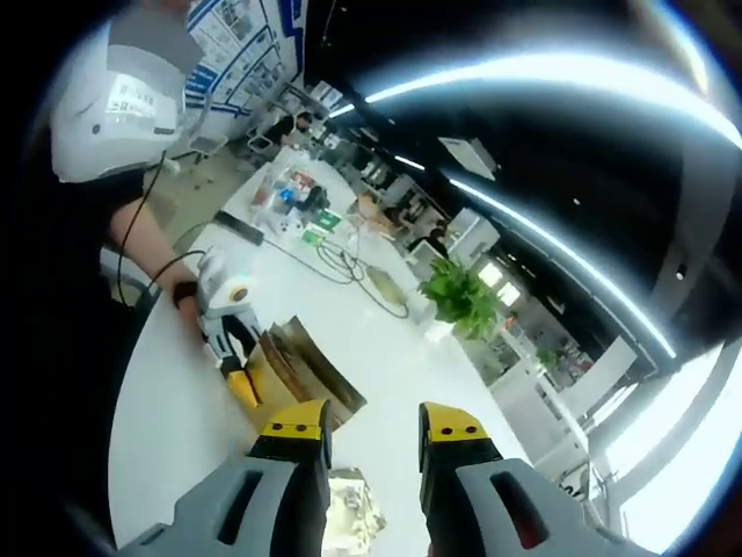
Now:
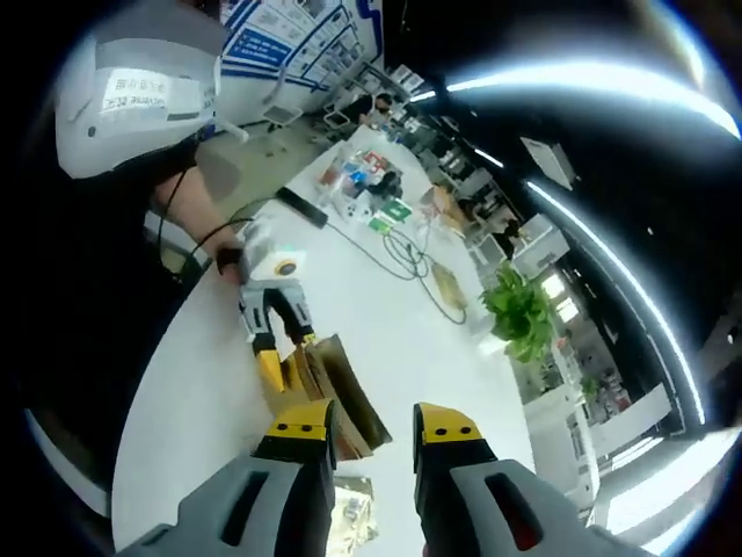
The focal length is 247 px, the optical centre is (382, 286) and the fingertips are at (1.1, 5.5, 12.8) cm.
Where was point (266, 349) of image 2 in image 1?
[234, 371]
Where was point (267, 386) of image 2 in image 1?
[242, 404]
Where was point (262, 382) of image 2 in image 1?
[236, 400]
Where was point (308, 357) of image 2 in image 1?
[276, 341]
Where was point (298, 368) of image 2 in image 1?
[270, 363]
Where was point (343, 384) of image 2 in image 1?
[315, 364]
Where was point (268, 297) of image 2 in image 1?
[226, 323]
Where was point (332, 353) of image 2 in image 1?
[298, 336]
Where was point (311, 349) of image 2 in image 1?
[277, 332]
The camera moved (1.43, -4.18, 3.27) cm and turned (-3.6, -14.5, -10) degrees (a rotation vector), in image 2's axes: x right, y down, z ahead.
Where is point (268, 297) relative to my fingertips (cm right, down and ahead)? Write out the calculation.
In image 1: (226, 323)
Lens distortion: too large to triangulate
Estimated depth ≈ 29.5 cm
Right of the camera ≈ -14.8 cm
Down from the camera ≈ 1.4 cm
Offset = (right, down, depth) - fingertips = (-14.8, 1.4, 29.5) - (1.1, 5.5, 12.8) = (-15.9, -4.1, 16.7) cm
Between the fingers? no
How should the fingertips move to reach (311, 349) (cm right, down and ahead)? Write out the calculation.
In image 1: (277, 332)
Lens distortion: small
Without the rotation = (277, 332) rotated by (3.6, 14.5, 10) degrees = (341, 301)
Parallax in y = 301 - 349 = -48 px
Pixels from centre = 301 - 286 = 15 px
Depth = (focal length × move down - pixels from centre × move ahead) / parallax = (247 × (-4.18) - 15 × 3.27) / (-48) = (-1032.46 - 49.05) / (-48) = -1081.51 / (-48) = 22.5 cm
Right of the camera ≈ -6.9 cm
Down from the camera ≈ 6.1 cm
Offset = (right, down, depth) - fingertips = (-6.9, 6.1, 22.5) - (1.1, 5.5, 12.8) = (-8.0, 0.6, 9.7) cm
Between the fingers? no
